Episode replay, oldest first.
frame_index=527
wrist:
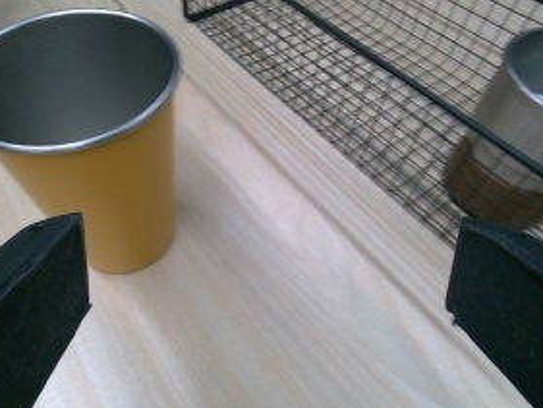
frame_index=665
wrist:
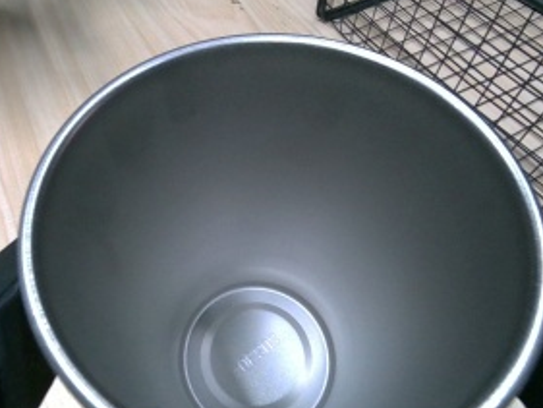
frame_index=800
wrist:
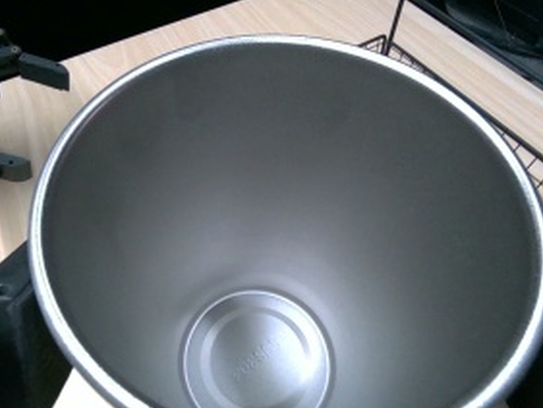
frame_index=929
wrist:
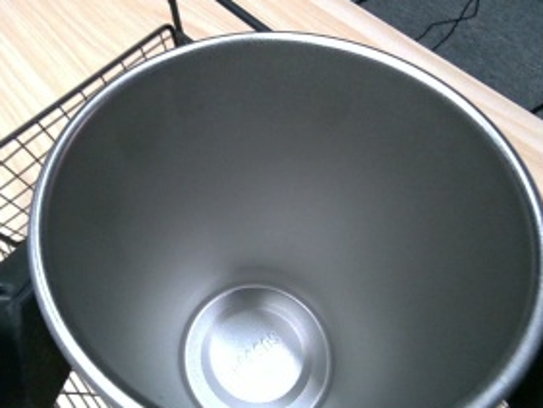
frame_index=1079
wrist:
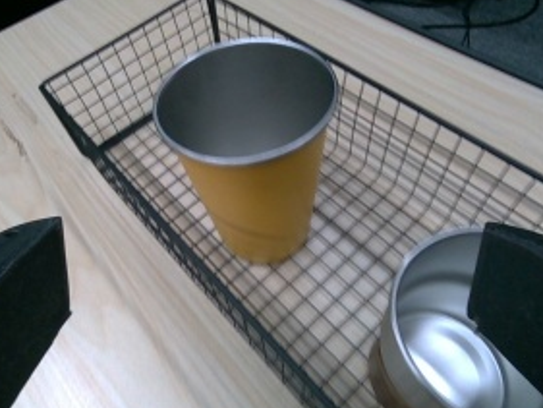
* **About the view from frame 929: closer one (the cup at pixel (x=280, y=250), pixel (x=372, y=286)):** pixel (x=372, y=286)
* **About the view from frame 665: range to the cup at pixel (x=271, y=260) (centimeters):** 13.0
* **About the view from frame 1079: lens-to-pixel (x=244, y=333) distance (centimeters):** 24.5
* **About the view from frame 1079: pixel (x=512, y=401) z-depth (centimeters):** 22.3
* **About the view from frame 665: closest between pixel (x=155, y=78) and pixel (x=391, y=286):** pixel (x=155, y=78)
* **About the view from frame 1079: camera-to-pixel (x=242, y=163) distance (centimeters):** 16.7
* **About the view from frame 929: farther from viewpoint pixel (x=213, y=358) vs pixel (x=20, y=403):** pixel (x=213, y=358)
